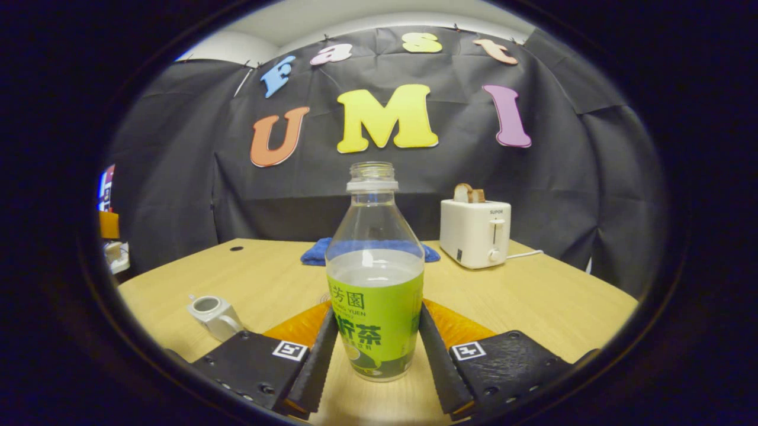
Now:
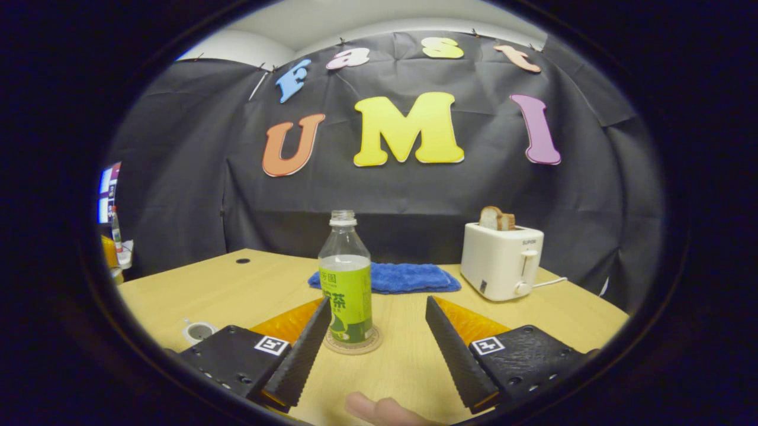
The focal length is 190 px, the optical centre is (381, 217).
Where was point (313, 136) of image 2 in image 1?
[298, 127]
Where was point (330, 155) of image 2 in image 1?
[315, 144]
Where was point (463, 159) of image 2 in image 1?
[438, 143]
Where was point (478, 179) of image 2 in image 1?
[452, 161]
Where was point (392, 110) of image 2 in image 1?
[372, 101]
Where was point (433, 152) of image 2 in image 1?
[410, 138]
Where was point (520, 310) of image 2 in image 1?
[497, 279]
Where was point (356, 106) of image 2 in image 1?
[339, 99]
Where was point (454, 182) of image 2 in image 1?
[429, 164]
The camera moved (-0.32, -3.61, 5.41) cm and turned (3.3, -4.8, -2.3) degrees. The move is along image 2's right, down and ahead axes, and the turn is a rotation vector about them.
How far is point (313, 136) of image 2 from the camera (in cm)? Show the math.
Match in image 1: (298, 127)
Lens distortion: too large to triangulate
Depth ≈ 68.0 cm
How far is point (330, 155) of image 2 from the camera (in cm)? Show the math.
Match in image 1: (315, 144)
Lens distortion: too large to triangulate
Depth ≈ 65.2 cm
